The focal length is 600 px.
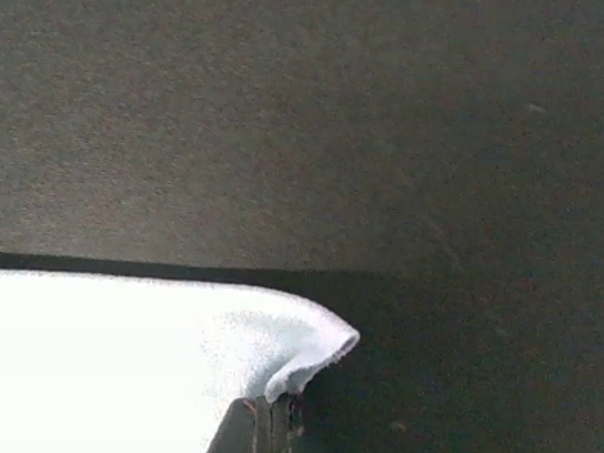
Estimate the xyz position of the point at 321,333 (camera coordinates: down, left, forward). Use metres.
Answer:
(0.017, -0.003, 0.094)

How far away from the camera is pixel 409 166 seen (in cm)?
9.4

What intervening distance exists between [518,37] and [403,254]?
36 mm

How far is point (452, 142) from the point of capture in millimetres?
93

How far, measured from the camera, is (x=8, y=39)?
0.098 m

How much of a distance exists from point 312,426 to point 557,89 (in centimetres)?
6.0

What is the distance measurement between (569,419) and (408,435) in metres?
0.024

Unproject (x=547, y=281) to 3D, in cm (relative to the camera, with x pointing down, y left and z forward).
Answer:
(0.8, -3.7, 9.3)

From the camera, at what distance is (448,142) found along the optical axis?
9.3 centimetres

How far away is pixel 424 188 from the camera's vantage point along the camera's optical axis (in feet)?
0.307

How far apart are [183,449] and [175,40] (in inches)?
2.64

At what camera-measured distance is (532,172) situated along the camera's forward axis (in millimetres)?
92

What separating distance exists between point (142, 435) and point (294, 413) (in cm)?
2.8

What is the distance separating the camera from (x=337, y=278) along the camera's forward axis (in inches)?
3.79

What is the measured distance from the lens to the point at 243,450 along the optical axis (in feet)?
0.248

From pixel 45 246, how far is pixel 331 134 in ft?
0.171

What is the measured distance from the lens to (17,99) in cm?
9.9

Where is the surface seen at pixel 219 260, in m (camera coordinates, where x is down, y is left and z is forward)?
(0.006, 0.014, 0.098)
